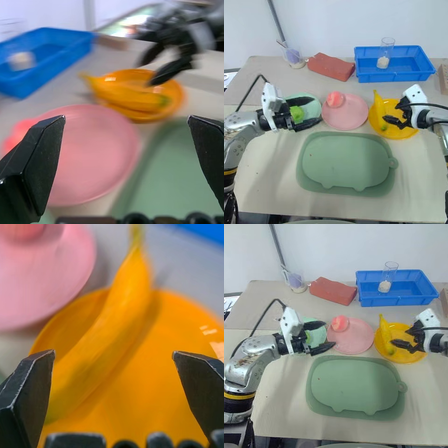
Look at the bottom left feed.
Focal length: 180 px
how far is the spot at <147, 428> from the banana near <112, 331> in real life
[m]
0.087
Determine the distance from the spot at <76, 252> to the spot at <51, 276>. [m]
0.045
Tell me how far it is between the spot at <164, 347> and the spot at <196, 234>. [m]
0.185
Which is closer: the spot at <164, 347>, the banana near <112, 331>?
banana near <112, 331>
